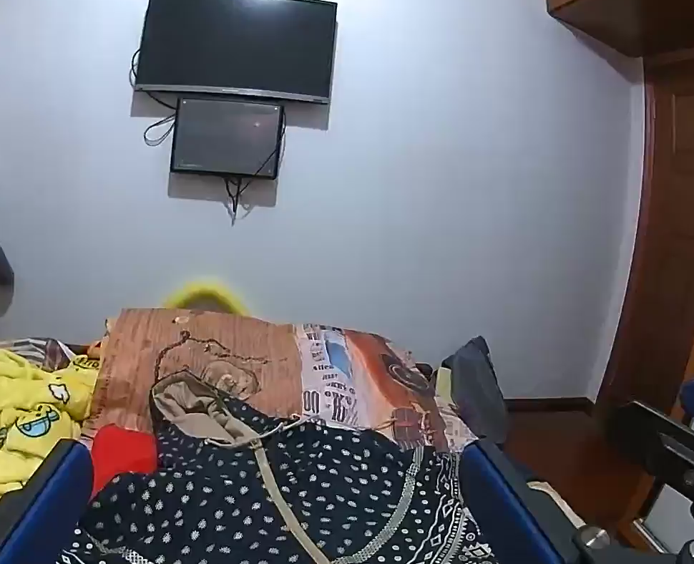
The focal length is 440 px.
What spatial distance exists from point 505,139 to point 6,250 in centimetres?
219.8

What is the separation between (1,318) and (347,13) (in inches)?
76.69

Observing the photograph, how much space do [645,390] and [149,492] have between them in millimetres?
2261

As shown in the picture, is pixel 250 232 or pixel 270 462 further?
pixel 250 232

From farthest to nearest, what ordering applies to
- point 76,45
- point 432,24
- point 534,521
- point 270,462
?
1. point 432,24
2. point 76,45
3. point 270,462
4. point 534,521

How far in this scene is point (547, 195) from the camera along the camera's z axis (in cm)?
191.6

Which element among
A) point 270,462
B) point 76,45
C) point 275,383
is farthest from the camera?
point 76,45

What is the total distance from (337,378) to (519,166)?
1476 millimetres

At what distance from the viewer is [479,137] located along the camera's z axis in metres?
1.784

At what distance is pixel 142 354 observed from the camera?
0.750m

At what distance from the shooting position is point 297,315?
1.765m

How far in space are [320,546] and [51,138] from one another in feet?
5.669

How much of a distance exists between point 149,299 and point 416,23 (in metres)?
1.595

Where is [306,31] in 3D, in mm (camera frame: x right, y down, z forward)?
(-117, -953, 1473)

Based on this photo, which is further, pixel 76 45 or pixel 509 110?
pixel 509 110

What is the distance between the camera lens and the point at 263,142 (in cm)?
152.0

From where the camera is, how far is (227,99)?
1.475 meters

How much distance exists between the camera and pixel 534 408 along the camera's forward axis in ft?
7.049

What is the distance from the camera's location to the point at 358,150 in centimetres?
168.2

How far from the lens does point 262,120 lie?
1503 millimetres

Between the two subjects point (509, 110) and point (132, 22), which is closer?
point (132, 22)

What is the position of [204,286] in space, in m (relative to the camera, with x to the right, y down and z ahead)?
(-0.550, 0.014, 1.642)

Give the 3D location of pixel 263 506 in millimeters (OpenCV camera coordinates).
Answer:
(-94, 269, 472)
